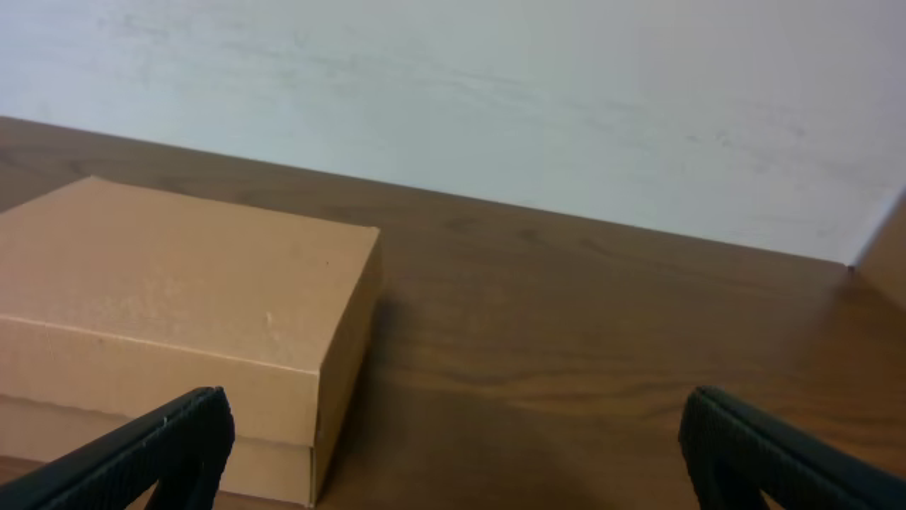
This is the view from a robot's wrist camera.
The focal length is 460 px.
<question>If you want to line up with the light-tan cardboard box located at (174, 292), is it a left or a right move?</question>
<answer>It's left for the light-tan cardboard box.</answer>
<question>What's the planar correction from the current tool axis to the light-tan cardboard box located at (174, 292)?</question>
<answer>It's 13.2 centimeters left and 3.7 centimeters down.</answer>
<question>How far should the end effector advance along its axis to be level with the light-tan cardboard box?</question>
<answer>Roughly 11.8 centimeters.</answer>
